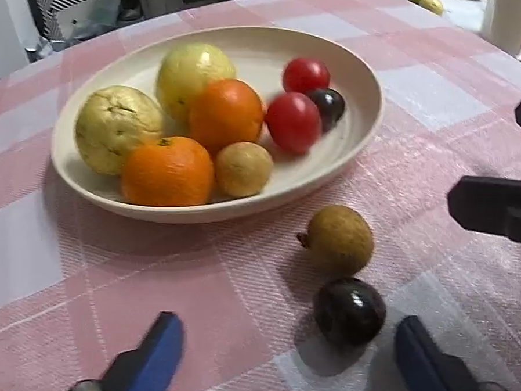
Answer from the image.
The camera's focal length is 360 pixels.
Q: In this picture, how far from the camera is the cup at (509, 15)?
A: About 53.0 cm
Q: The loose brown longan at (340, 240) width?
A: About 2.9 cm
Q: For the log: distance between the loose dark plum at (348, 311) and the loose brown longan at (340, 240)?
A: About 3.0 cm
